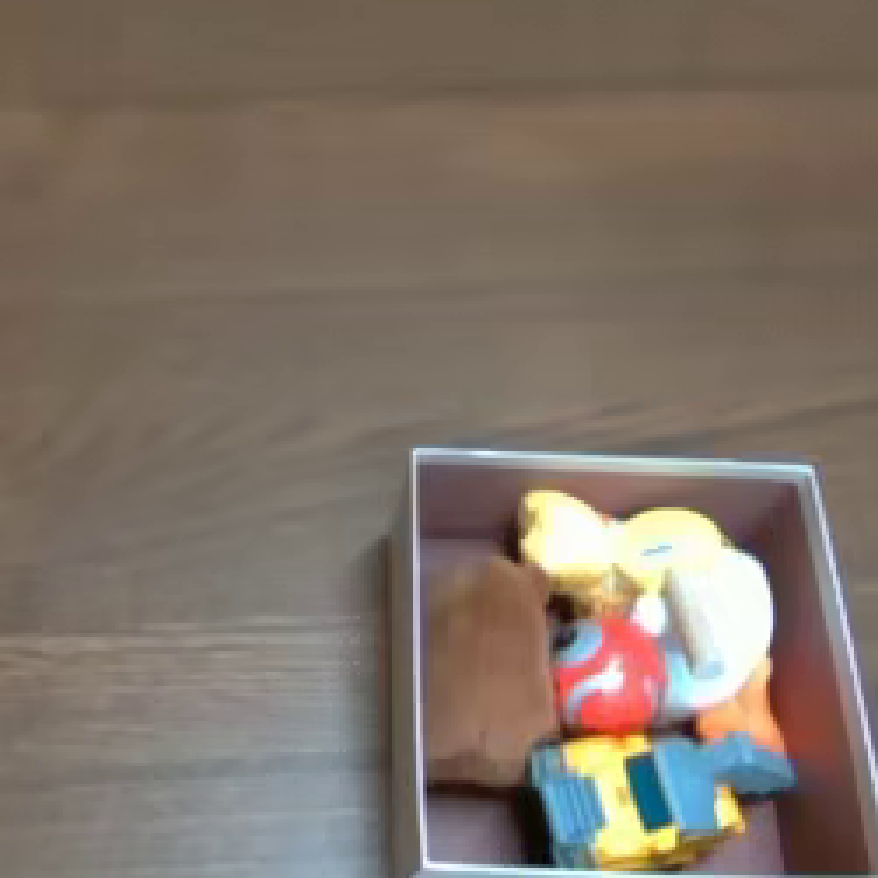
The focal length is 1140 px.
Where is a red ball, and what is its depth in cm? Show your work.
Location: (610, 680)
Endpoints: (604, 622), (615, 733)
Apparent size = sqrt((615 - 604)^2 + (733 - 622)^2) = 112 px
True size ≈ 4.9 cm
Distance = focal length * true size / apparent size = 1140 * 4.9 / 112 = 49.9 cm
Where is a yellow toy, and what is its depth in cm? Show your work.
Location: (603, 557)
Endpoints: (611, 613), (624, 523)
Apparent size = sqrt((624 - 611)^2 + (613 - 523)^2) = 91 px
True size ≈ 4.5 cm
Distance = focal length * true size / apparent size = 1140 * 4.5 / 91 = 56.4 cm
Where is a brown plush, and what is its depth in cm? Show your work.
Location: (487, 631)
Endpoints: (491, 557), (491, 785)
Apparent size = 785 - 557 = 228 px
True size ≈ 10.1 cm
Distance = focal length * true size / apparent size = 1140 * 10.1 / 228 = 50.5 cm
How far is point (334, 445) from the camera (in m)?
0.631
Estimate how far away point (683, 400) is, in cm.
65.2
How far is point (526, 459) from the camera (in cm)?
53.2
